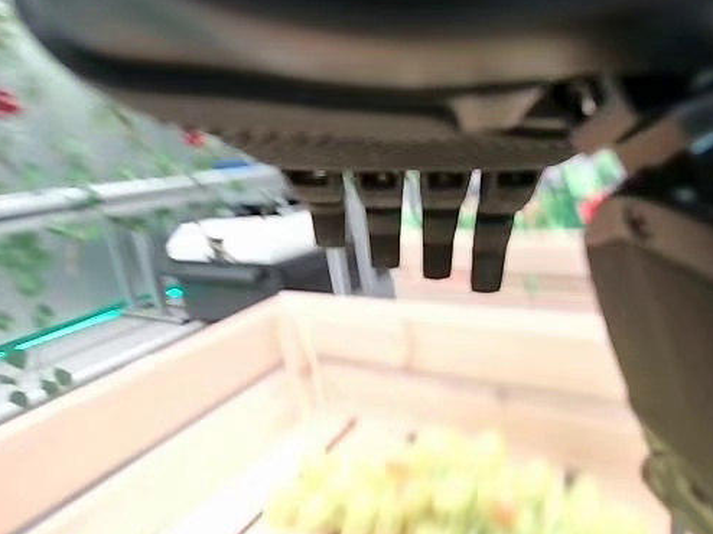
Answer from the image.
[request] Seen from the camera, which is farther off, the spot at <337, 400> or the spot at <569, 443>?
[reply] The spot at <337, 400>
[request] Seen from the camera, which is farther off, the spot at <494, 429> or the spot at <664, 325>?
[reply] The spot at <494, 429>
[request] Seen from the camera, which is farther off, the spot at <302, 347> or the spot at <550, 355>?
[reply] The spot at <302, 347>
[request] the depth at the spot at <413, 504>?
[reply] ~26.8 cm
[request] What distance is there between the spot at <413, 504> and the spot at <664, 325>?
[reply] ~24.7 cm
